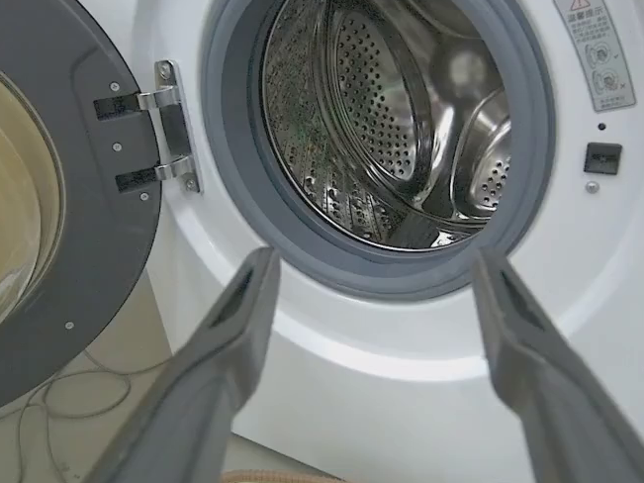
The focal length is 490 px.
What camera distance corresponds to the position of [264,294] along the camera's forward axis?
3.92 inches

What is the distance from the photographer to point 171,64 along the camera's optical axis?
0.50 m

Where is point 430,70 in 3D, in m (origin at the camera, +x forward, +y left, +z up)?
(0.737, -0.169, 0.264)

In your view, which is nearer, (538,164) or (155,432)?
(155,432)

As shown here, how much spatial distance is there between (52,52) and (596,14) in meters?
0.43

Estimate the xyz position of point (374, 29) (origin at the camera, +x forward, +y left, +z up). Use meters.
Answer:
(0.763, -0.084, 0.337)

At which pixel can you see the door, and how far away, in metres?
(101, 181), 0.493 metres

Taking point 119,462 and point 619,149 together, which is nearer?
point 119,462

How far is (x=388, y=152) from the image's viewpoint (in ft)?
2.74

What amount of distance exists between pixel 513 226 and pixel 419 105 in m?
0.45

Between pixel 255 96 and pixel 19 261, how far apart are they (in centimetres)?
27.5

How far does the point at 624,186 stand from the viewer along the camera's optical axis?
321mm

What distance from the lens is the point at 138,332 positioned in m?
1.07

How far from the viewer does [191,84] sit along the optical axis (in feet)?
1.65

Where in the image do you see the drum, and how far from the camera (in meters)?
(390,100), 0.794 meters

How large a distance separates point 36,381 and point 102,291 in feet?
0.38

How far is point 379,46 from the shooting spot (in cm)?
77.0

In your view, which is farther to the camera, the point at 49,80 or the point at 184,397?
the point at 49,80

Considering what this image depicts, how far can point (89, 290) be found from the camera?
1.720 feet
